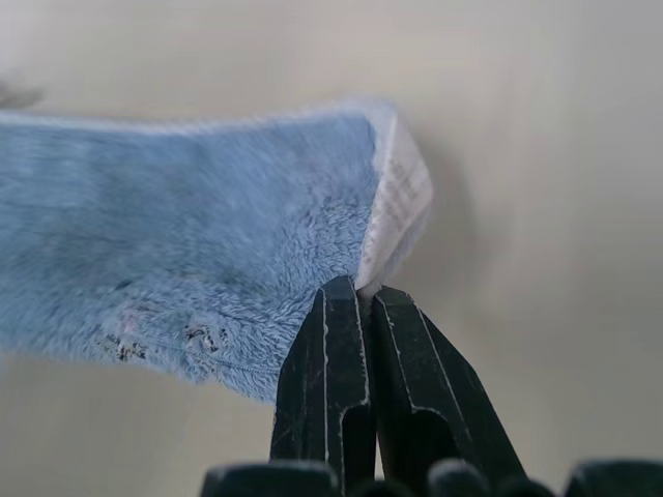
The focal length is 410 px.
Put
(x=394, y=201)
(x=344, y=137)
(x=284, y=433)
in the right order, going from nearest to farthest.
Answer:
(x=284, y=433), (x=394, y=201), (x=344, y=137)

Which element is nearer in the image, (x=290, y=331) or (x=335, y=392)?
(x=335, y=392)

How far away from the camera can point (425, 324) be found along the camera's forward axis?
7.4 cm

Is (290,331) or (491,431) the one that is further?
(290,331)

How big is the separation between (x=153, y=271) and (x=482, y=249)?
10.9 cm

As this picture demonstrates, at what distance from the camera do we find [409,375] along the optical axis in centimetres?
6.3

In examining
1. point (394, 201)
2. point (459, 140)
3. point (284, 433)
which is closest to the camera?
point (284, 433)

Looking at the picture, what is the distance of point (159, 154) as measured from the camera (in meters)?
0.14

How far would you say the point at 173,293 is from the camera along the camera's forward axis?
0.386 ft

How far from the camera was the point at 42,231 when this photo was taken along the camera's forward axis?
140mm

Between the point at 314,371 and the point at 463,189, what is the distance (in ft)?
0.37

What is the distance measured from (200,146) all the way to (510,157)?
4.59 inches

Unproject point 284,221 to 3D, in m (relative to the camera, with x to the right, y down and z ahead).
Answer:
(-0.012, -0.008, 0.120)

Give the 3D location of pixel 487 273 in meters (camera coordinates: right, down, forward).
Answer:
(0.055, 0.009, 0.139)

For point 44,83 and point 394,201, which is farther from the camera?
point 44,83

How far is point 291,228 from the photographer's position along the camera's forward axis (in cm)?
11.9

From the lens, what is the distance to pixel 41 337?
123mm

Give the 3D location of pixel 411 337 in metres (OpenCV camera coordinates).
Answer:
(0.015, 0.015, 0.071)

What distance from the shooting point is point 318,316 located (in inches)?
2.93

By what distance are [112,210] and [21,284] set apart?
3.7 cm

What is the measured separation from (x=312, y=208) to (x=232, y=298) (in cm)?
3.4

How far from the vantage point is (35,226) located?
141 mm

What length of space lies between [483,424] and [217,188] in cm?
10.3
